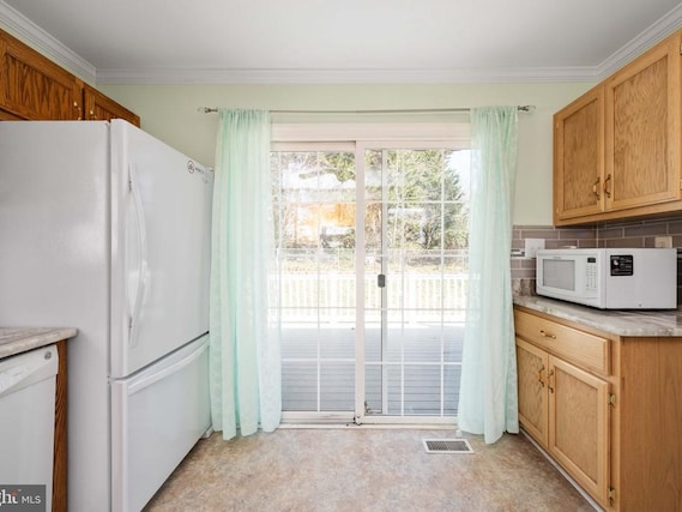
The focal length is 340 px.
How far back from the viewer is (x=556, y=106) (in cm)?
247

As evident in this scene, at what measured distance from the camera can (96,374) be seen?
1532 mm

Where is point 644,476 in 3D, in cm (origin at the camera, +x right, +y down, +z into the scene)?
(134, 97, 149)

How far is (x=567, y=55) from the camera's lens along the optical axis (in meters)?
2.29

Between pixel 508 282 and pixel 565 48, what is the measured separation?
1.57 m

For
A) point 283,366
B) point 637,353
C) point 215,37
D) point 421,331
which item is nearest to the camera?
point 637,353

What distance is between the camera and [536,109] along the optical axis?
2.47 metres

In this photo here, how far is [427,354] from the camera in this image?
2.55m

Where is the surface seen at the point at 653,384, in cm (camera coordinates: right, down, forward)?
(138, 56, 149)

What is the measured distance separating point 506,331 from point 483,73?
183 cm

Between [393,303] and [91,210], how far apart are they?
190cm

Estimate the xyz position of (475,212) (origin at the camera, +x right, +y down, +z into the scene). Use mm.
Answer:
(927, -297, 2346)

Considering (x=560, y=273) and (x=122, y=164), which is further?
(x=560, y=273)

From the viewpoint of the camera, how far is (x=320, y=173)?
2569 mm

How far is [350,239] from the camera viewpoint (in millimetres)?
2567

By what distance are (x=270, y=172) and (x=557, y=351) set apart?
2115 millimetres

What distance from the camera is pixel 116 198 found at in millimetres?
1524

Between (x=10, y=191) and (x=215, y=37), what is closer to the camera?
(x=10, y=191)

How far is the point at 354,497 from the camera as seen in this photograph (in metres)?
1.82

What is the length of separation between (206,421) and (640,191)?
9.65ft

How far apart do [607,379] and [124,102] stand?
3.45m

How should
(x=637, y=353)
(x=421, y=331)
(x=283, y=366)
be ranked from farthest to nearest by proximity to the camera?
(x=283, y=366)
(x=421, y=331)
(x=637, y=353)

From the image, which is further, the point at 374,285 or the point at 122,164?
the point at 374,285
